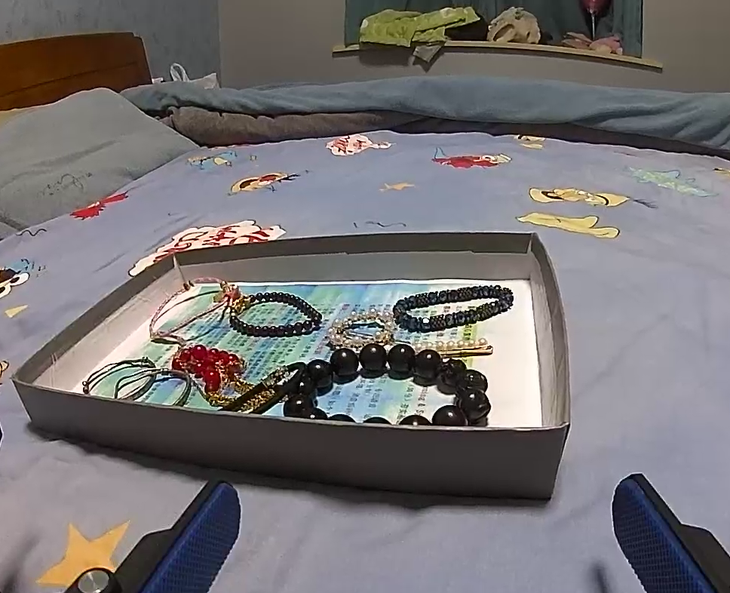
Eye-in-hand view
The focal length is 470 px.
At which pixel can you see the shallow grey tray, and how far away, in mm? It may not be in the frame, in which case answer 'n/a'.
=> <307, 452>, 159 millimetres
